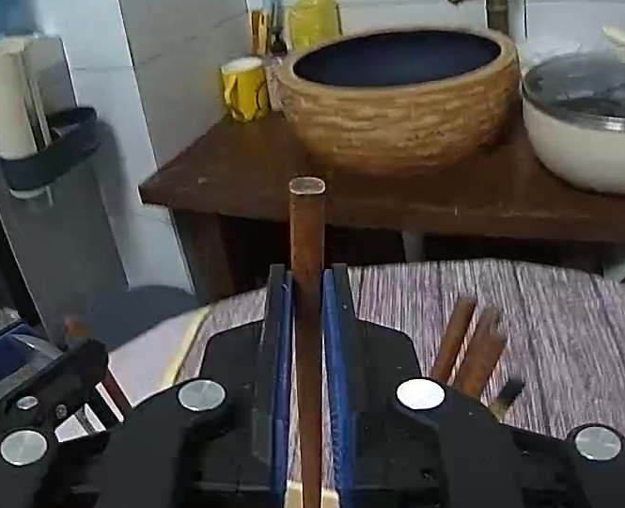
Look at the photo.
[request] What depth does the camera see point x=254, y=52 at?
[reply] About 1.183 m
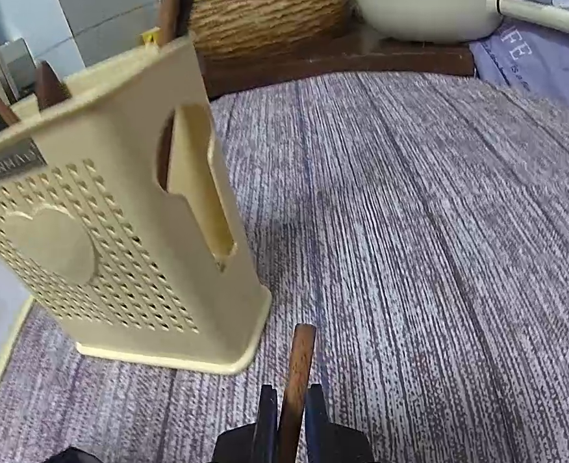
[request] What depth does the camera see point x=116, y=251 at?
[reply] About 0.153 m
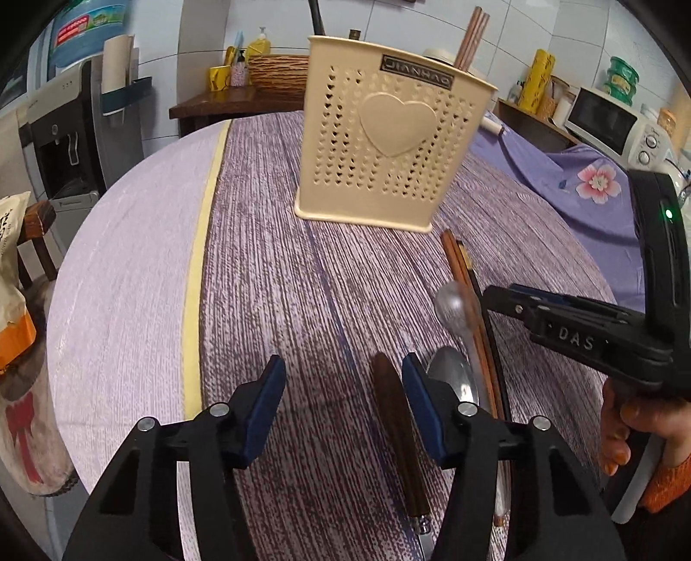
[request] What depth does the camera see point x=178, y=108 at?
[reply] About 0.526 m
